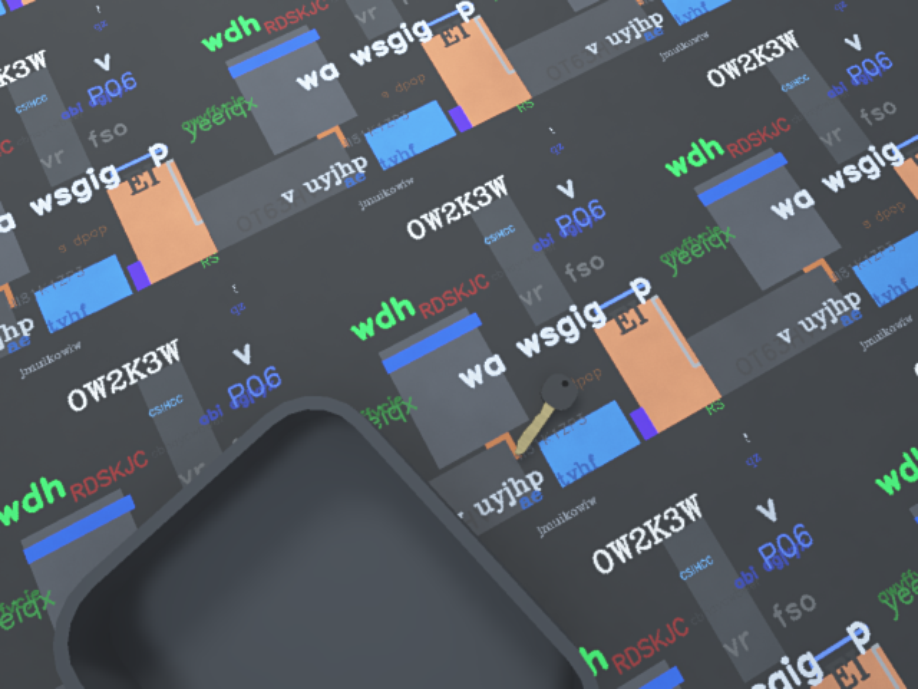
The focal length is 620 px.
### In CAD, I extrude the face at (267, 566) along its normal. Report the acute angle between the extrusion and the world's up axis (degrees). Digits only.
0

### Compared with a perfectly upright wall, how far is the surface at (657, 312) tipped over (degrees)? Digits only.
90

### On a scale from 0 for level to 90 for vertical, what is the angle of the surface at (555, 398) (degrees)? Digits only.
1

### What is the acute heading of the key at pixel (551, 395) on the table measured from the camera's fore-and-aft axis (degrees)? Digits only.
35

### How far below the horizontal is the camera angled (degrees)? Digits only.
78

